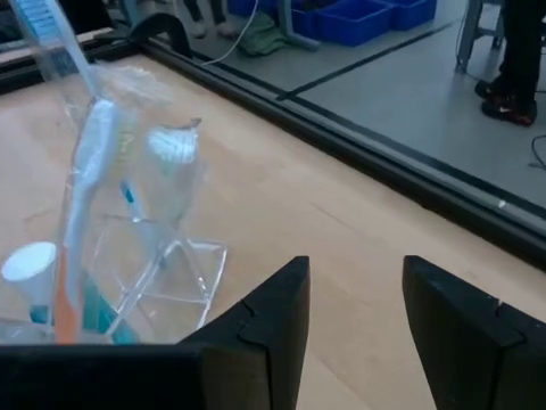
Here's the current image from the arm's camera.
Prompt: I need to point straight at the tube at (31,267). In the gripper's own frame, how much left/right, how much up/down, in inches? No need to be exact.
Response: It's 5 in to the left and 1 in down.

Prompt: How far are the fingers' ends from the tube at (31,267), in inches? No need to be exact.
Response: Around 6 in, I'd say.

